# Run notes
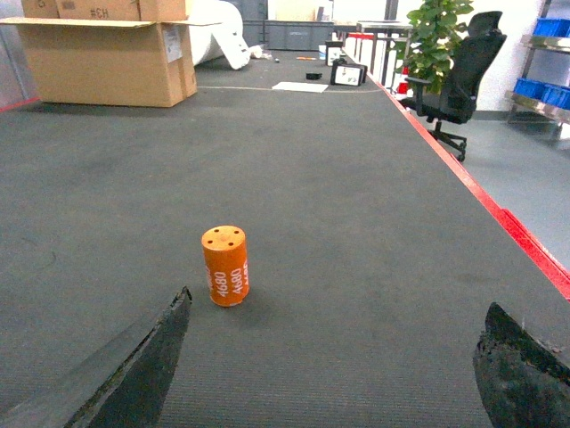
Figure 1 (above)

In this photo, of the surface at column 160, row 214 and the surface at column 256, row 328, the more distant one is the surface at column 160, row 214.
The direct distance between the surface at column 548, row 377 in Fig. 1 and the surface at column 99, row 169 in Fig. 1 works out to 80.0 cm.
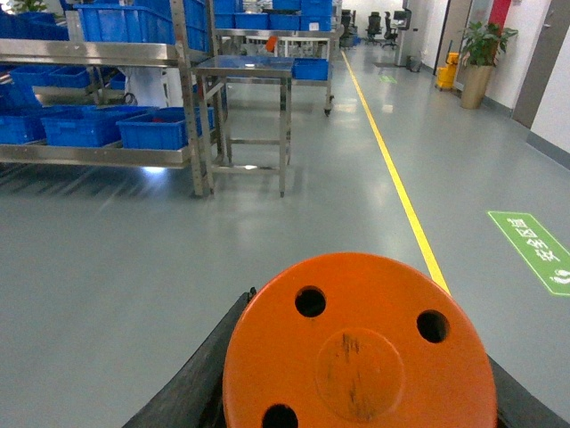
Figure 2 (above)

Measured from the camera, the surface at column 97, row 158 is 205.4 cm away.
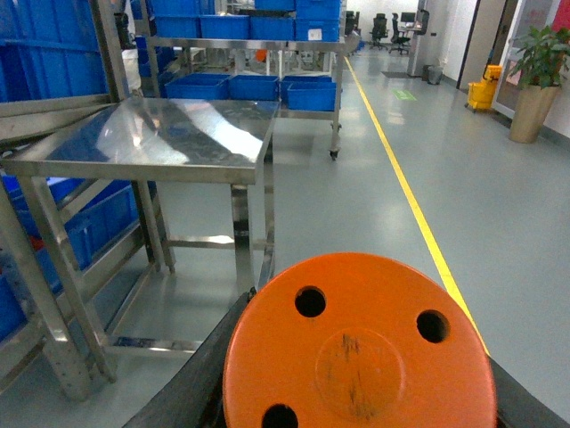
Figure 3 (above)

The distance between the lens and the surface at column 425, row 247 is 191.4 cm.
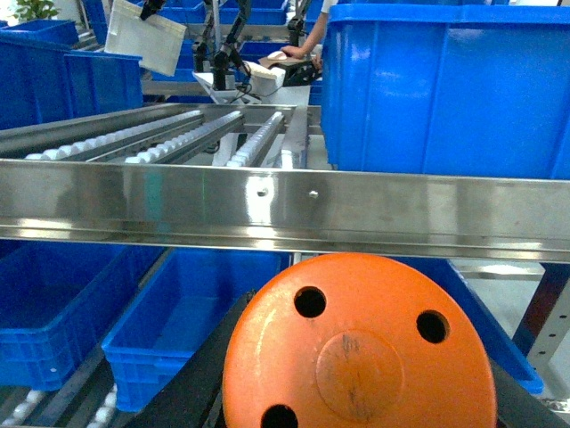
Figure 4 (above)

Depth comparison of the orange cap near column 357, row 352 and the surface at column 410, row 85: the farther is the surface at column 410, row 85.
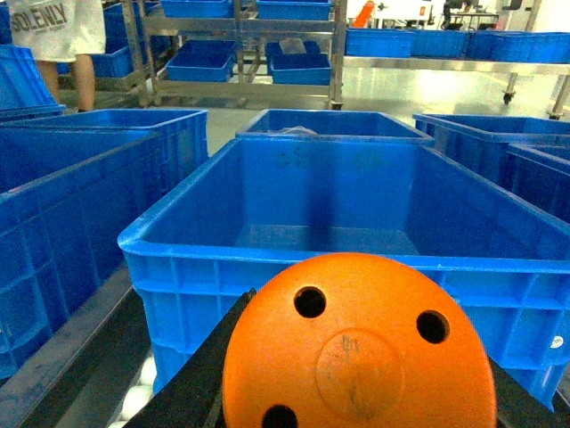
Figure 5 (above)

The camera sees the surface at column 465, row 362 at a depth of 6.3 cm.
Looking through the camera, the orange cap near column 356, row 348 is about 6.2 cm away.
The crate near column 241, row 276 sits 21.9 cm from the camera.
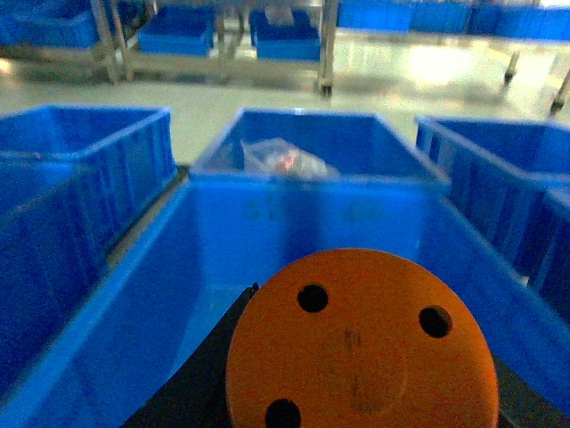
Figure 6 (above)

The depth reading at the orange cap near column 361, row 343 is 6.1 cm.
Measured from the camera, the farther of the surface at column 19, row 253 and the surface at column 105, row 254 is the surface at column 105, row 254.
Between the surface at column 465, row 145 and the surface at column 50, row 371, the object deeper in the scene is the surface at column 465, row 145.
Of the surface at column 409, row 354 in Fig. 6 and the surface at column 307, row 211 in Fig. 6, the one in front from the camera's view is the surface at column 409, row 354 in Fig. 6.
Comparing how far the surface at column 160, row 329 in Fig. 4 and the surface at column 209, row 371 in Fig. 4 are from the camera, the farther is the surface at column 160, row 329 in Fig. 4.
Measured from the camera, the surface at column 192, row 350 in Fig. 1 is 35.1 cm away.
